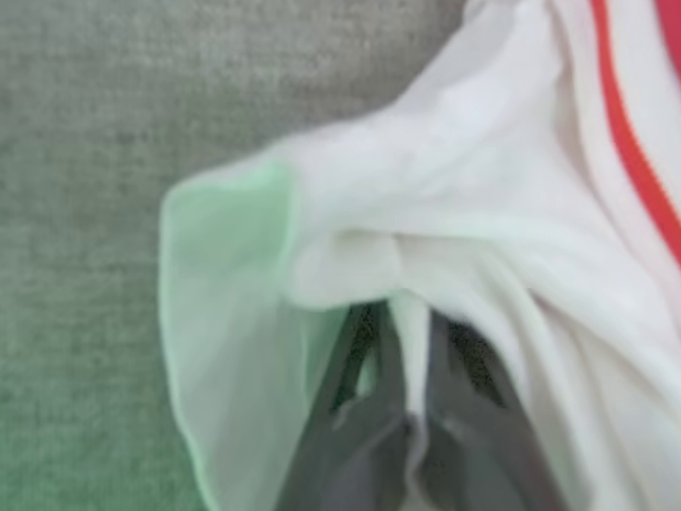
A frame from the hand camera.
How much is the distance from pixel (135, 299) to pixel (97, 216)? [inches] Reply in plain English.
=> They're about 0.4 in apart.
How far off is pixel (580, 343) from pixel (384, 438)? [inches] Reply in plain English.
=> They're about 1.2 in apart.
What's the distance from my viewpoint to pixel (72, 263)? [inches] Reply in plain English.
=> I'd estimate 3.5 in.
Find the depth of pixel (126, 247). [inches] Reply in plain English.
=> 3.5 in or so.
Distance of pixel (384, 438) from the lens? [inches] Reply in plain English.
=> Maybe 2.9 in.
